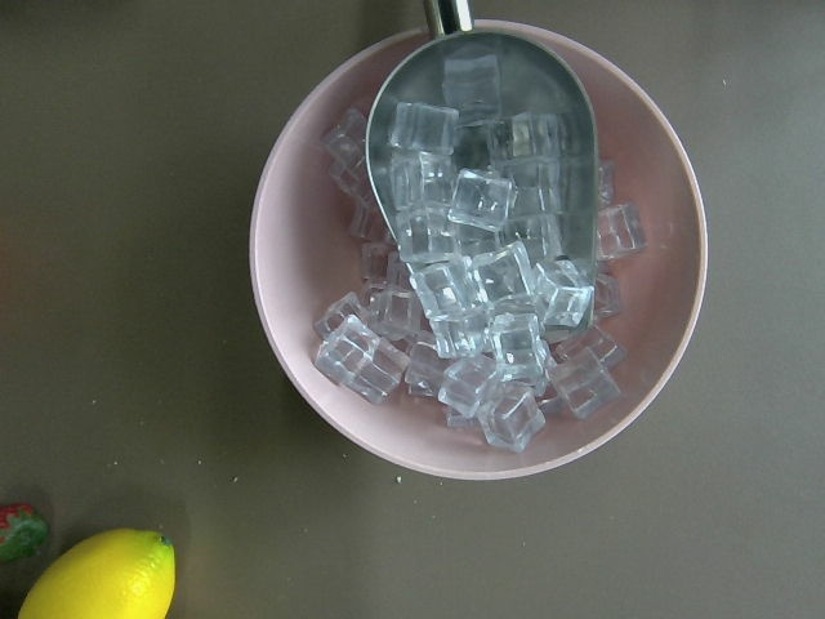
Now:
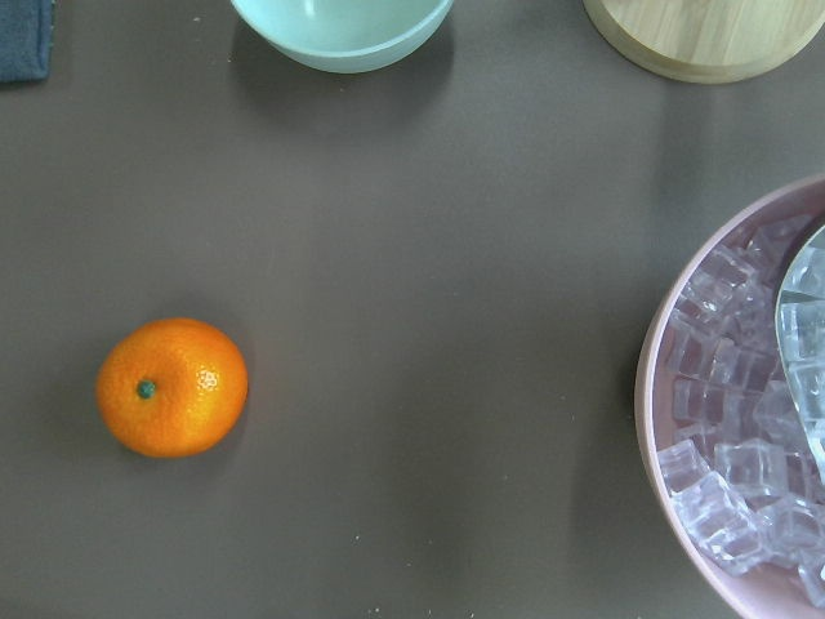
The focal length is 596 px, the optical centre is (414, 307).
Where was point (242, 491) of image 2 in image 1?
out of view
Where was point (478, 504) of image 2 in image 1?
[202, 367]
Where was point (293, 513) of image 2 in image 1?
[34, 385]
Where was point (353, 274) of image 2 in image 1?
[74, 158]
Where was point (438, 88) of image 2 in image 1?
out of view
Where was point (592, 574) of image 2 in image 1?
[304, 420]
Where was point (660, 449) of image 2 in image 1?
[338, 304]
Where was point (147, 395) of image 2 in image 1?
out of view
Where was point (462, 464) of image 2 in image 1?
[185, 332]
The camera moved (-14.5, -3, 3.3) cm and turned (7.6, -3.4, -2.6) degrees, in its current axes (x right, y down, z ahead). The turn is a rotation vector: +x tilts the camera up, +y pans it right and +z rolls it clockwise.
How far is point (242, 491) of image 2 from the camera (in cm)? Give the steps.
In image 1: out of view, so can't triangulate
Estimated depth ≈ 33.7 cm
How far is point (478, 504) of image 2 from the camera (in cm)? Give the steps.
In image 1: (202, 367)
Lens distortion: small
Corrected for the turn = (202, 367) rotated by (-7.6, 3.4, 2.6) degrees = (233, 437)
Parallax in x = 233 - 478 = -245 px
Pixels from centre = 233 - 414 = -181 px
Depth = (focal length * move right - pixels from centre * move ahead) / parallax = (596 * (-14.5) - (-181) * 3.3) / (-245) = (-8642 - (-597.3)) / (-245) = -8044.7 / (-245) = 32.8 cm
